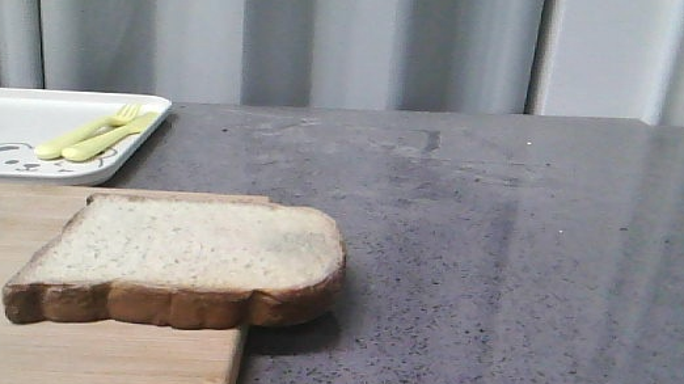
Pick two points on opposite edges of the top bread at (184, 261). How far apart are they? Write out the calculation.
Actual size ≈ 13.8 cm
Opposite edges: (33, 256), (343, 268)
Size in the image = √((343 - 33)² + (268 - 256)²) = 310 px
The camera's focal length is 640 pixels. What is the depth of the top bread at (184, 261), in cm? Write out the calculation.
Distance from the camera = focal length × actual size / size in the image = 640 × 13.8 / 310 = 28.5 cm
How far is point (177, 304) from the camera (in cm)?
26.6
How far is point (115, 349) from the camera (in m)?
0.256
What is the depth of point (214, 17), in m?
0.726
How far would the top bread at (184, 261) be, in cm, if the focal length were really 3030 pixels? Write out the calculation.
Distance from the camera = focal length × actual size / size in the image = 3030 × 13.8 / 310 = 134.9 cm
